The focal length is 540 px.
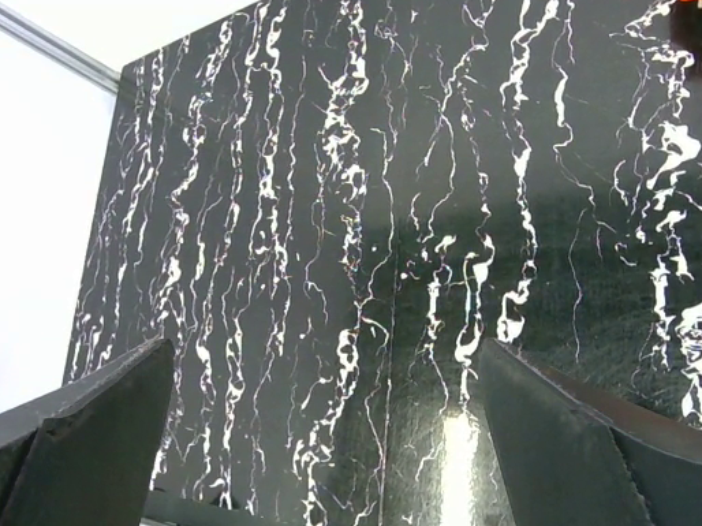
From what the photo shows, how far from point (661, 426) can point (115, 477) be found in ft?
0.34

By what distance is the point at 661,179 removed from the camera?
1.450 ft

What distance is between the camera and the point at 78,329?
0.84 m

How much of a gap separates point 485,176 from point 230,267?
1.111ft

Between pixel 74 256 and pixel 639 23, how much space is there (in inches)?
34.35

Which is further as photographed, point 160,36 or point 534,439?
point 160,36

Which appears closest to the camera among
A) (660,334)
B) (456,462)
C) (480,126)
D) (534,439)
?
(534,439)

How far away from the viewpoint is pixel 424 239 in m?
0.55

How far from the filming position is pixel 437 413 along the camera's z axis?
19.22 inches

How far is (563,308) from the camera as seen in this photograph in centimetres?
45.5

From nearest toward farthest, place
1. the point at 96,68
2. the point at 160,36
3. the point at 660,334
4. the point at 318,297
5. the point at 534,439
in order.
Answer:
1. the point at 534,439
2. the point at 660,334
3. the point at 318,297
4. the point at 160,36
5. the point at 96,68

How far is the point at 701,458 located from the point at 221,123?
30.50 inches

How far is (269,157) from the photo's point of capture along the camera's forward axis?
2.294 feet

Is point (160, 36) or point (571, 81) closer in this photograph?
point (571, 81)

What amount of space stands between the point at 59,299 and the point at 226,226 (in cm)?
38.7

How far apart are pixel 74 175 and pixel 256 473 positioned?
2.105 ft

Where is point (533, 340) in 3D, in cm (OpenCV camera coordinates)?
(15.6, 6.7, 46.1)

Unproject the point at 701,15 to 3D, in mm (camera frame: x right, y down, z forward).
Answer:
(292, -206, 461)

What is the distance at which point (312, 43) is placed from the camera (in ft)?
2.34

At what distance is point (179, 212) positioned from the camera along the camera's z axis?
772mm

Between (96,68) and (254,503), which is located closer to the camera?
(254,503)

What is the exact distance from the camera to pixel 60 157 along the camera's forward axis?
90.3cm

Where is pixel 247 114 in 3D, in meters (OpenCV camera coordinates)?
(-0.144, -0.207, 0.746)
